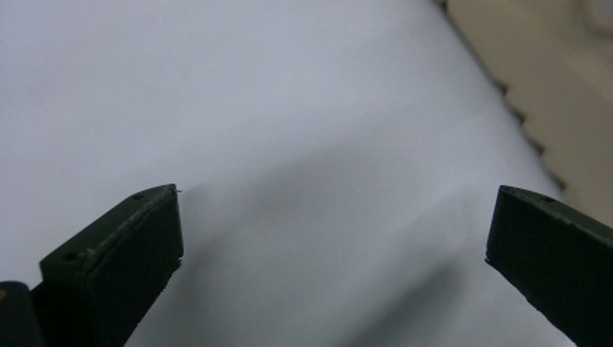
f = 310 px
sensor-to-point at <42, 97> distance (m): 0.142
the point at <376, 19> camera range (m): 0.172
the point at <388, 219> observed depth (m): 0.128
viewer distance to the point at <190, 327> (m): 0.110
